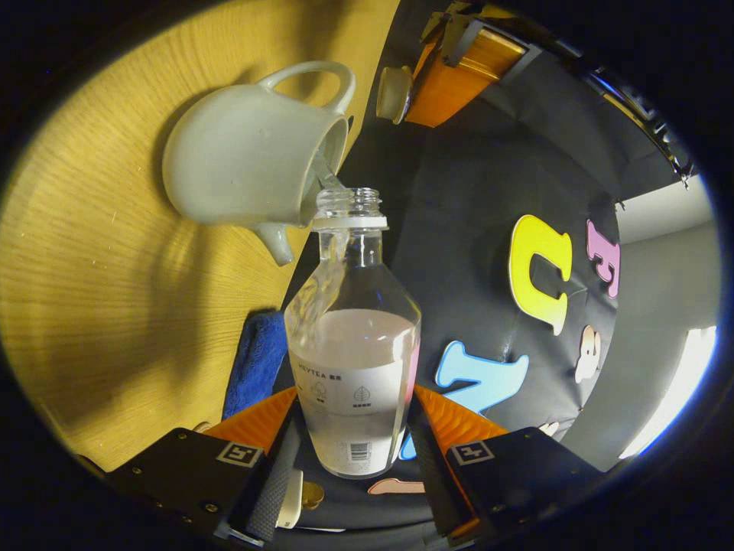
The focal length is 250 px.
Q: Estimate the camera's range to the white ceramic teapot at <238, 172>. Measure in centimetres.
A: around 7.8cm
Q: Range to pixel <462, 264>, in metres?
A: around 0.511m
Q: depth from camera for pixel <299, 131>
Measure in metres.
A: around 0.076m
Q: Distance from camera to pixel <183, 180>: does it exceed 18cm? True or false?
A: false
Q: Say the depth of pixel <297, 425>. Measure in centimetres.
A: around 9.9cm
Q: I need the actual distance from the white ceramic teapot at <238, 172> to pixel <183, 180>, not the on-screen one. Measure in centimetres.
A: around 2.9cm
